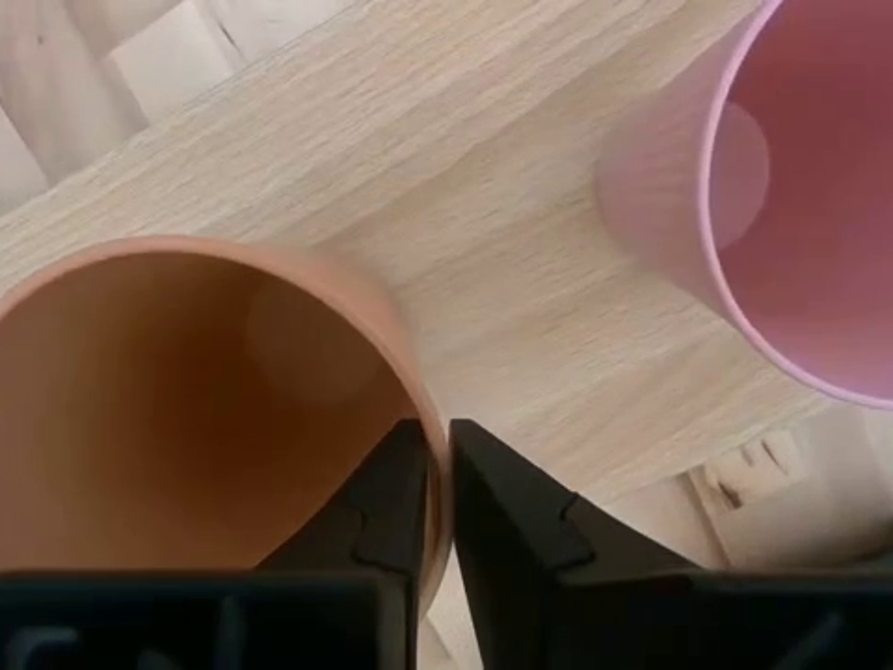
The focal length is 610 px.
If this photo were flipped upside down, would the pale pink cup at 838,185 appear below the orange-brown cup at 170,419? Yes
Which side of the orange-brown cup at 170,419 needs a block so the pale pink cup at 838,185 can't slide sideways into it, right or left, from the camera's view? Right
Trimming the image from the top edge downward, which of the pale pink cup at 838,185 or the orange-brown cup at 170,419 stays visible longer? The orange-brown cup
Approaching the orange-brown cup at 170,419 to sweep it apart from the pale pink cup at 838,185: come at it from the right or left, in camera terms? Right
